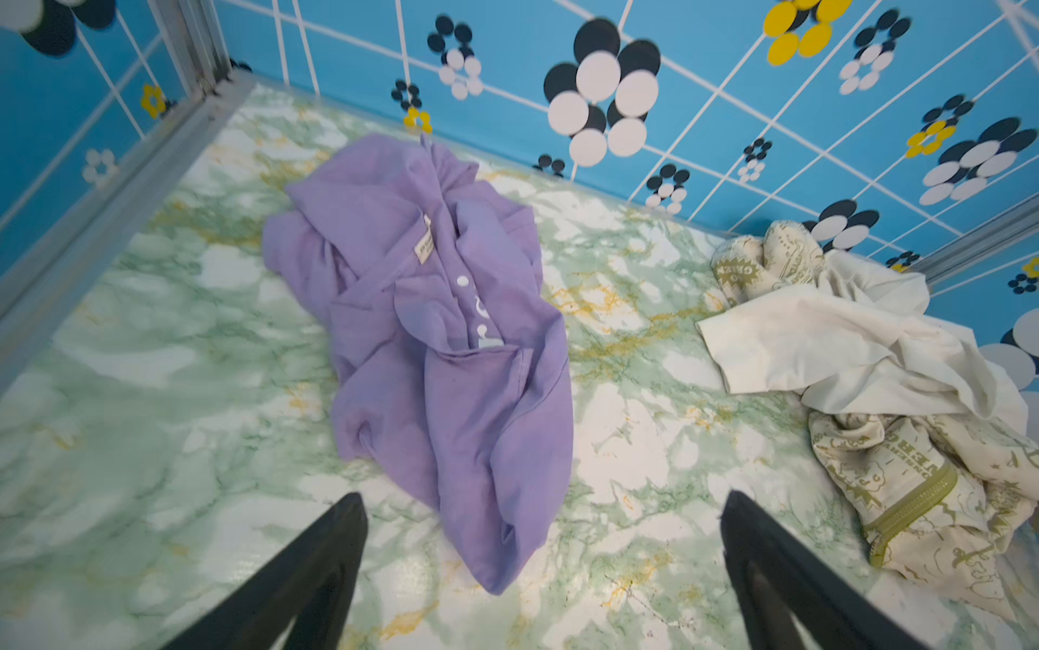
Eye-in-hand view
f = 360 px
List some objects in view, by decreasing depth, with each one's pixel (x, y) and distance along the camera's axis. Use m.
1. white cloth: [860, 339], 0.437 m
2. beige patterned cloth: [936, 493], 0.357 m
3. purple shirt: [449, 360], 0.295 m

